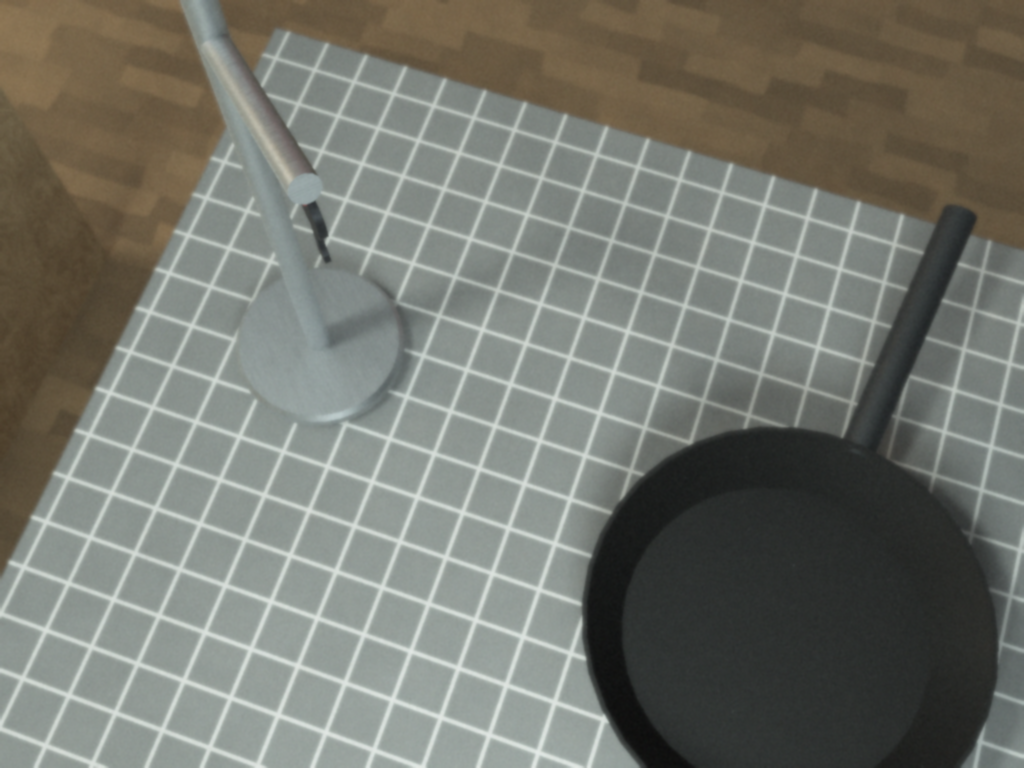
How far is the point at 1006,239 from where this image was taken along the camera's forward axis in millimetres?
1554

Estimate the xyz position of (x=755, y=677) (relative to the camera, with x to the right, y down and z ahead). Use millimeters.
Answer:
(146, 176, 762)

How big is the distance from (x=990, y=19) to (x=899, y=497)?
1122 mm

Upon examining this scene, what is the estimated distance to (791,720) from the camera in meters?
0.753

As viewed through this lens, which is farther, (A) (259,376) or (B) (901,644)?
(A) (259,376)

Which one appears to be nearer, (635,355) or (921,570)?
(921,570)

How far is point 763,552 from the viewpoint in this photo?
0.790 meters

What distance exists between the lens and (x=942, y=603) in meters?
0.765

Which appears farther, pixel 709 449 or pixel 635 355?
pixel 635 355

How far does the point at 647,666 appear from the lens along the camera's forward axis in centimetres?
76.5

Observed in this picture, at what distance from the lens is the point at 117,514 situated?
31.57 inches

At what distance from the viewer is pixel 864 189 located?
1.579 m

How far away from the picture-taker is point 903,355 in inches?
30.78

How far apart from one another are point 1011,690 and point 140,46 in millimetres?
1337

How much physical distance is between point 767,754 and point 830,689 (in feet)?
0.181

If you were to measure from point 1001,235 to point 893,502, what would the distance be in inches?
35.28

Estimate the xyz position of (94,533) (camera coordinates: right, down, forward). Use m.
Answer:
(-0.262, 0.094, 0.797)
